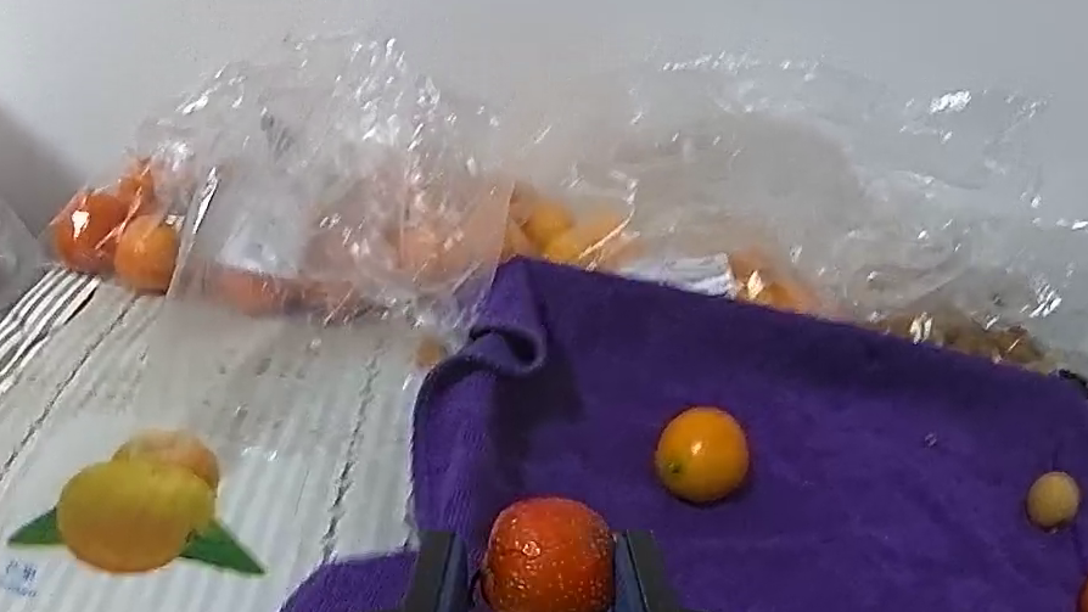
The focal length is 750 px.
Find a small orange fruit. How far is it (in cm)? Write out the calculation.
Pixel: (701, 448)
Edges: (702, 406), (702, 503)
Size in pixels = 503 − 406 = 97 px
True size ≈ 3.4 cm
Distance = focal length × true size ÷ size in pixels = 750 × 3.4 ÷ 97 = 26.3 cm
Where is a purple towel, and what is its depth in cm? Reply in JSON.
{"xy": [876, 562], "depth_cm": 25.7}
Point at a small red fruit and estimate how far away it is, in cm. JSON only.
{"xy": [545, 573], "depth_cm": 11.3}
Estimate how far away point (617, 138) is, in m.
0.37
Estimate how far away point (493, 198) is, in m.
0.34
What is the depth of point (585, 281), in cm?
33.3
